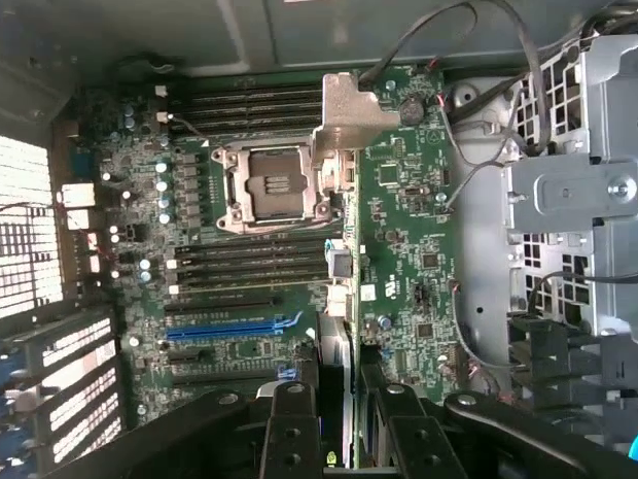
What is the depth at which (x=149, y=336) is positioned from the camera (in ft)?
1.10

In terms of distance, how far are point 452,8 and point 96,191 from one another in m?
0.28

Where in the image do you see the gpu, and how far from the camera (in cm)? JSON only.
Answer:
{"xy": [337, 340], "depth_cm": 14.8}

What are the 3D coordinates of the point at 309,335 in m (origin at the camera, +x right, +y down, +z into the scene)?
(-0.008, 0.080, 0.338)

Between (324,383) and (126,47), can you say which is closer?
(324,383)

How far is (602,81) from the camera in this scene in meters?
0.26

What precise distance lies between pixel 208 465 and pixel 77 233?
0.28 meters

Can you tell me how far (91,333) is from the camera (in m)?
0.29

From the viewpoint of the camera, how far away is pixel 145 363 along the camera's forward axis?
0.34 meters

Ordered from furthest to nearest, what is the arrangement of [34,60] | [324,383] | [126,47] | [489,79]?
[489,79]
[126,47]
[34,60]
[324,383]

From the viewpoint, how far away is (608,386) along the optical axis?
267mm

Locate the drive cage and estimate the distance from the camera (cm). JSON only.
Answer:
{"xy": [574, 185], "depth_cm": 25.9}

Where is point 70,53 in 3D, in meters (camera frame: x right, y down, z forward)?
(-0.169, -0.126, 0.271)

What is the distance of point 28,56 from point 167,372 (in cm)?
24.6

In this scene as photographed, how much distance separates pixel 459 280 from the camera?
0.35 m

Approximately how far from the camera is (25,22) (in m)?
0.23

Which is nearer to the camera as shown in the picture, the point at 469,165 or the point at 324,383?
the point at 324,383

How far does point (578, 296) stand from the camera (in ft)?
0.92

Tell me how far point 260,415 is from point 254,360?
246 mm

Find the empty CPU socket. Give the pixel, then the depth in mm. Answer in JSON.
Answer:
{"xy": [267, 183], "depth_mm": 330}
